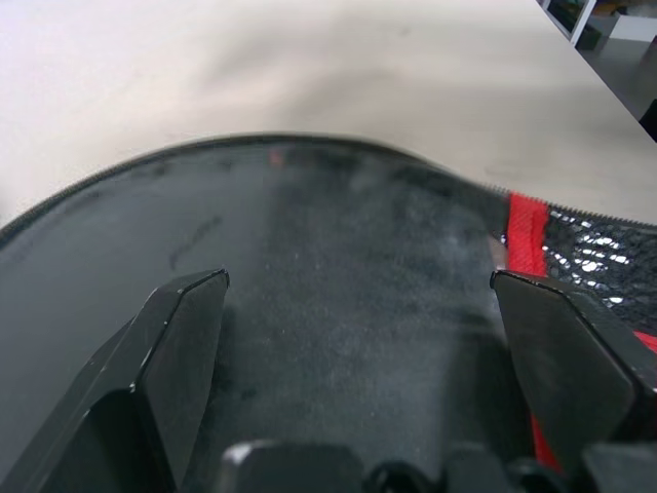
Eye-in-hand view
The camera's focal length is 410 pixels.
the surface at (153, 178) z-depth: 0.151 m
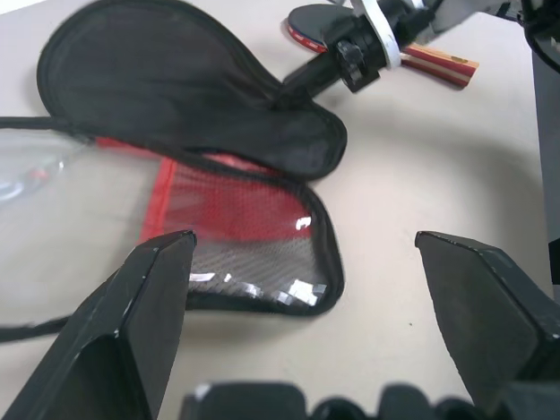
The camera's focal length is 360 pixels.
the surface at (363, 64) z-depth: 0.272 m
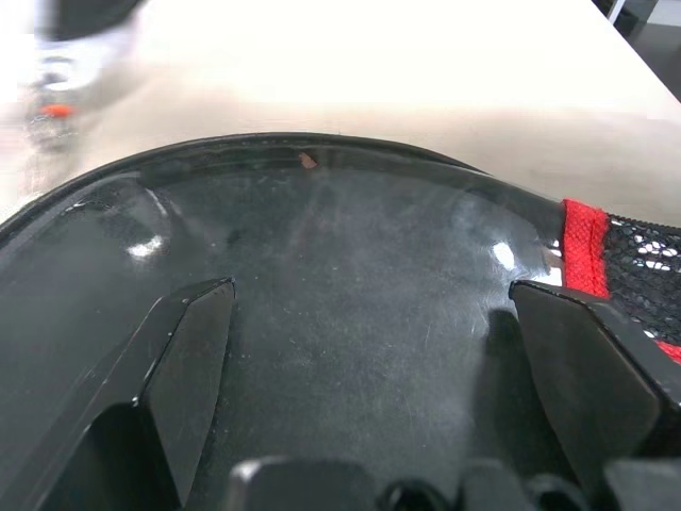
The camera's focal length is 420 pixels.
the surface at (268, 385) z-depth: 0.096 m
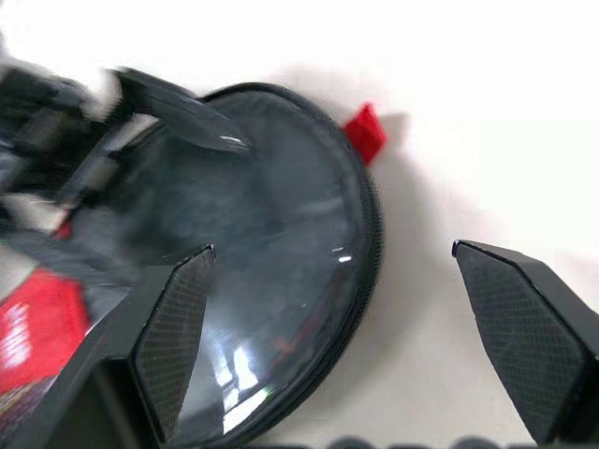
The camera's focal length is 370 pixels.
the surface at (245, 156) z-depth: 0.177 m
